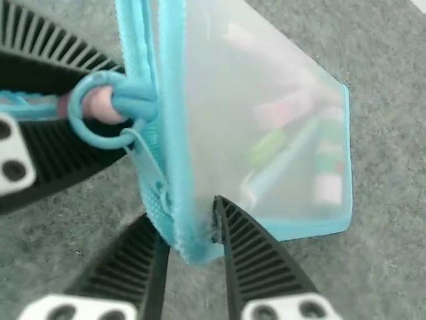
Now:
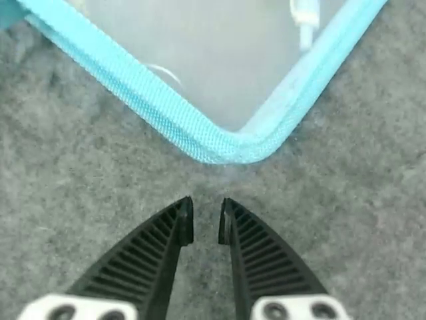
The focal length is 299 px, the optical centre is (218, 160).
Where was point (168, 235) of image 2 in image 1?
on the gripper
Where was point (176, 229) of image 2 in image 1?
on the gripper
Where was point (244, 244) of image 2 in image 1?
on the gripper
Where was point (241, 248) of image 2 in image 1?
on the gripper
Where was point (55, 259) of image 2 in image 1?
out of view
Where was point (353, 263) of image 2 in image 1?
out of view
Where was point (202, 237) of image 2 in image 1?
out of view
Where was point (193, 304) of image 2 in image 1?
out of view
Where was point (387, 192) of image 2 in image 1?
out of view
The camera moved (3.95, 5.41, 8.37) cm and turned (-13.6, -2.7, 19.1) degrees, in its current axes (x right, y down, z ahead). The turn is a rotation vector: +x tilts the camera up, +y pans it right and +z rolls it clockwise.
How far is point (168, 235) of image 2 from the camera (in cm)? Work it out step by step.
In image 1: it moves with the camera, so can't triangulate
Depth: about 10.9 cm
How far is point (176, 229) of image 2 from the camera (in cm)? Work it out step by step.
In image 1: it moves with the camera, so can't triangulate
Depth: about 11.1 cm
